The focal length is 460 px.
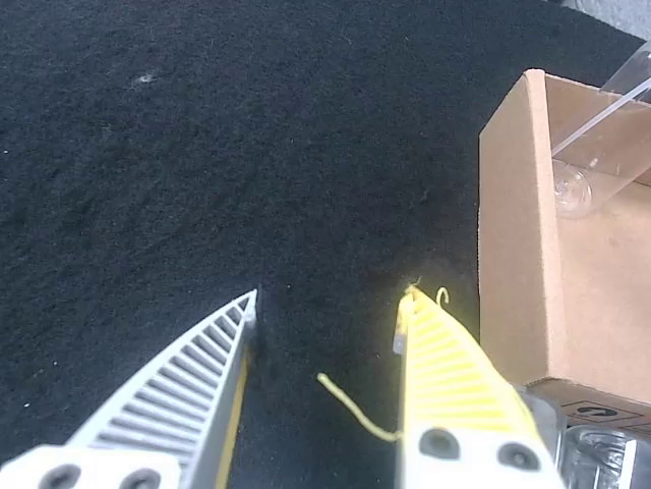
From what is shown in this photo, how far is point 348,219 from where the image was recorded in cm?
23.7

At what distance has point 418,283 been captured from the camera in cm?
22.3

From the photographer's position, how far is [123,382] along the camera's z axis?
0.18 metres

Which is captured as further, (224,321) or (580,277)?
(580,277)

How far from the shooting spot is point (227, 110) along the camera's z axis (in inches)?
10.33

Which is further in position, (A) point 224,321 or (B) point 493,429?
(A) point 224,321

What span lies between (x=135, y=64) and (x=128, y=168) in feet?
0.25

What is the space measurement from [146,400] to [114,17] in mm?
271

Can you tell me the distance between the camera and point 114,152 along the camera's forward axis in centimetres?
23.5

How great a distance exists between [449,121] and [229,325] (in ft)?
0.70

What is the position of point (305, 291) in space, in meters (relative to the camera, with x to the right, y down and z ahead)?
(-0.005, 0.024, 0.212)

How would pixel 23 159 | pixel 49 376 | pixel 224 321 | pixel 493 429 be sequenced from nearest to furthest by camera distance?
pixel 493 429 < pixel 224 321 < pixel 49 376 < pixel 23 159

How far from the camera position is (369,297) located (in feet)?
0.71

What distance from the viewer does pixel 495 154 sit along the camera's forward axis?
24.9cm

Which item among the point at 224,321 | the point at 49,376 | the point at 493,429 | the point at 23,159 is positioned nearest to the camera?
the point at 493,429

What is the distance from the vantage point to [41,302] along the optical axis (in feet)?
0.62

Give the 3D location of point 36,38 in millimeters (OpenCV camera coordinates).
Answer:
(-161, -115, 266)

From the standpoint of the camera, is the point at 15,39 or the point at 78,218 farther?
the point at 15,39

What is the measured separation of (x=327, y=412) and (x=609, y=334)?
0.14 metres

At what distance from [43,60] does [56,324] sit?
0.16 metres

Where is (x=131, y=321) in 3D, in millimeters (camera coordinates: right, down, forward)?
(-76, 34, 193)

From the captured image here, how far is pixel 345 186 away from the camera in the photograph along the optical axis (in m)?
0.25

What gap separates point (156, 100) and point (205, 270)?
110mm
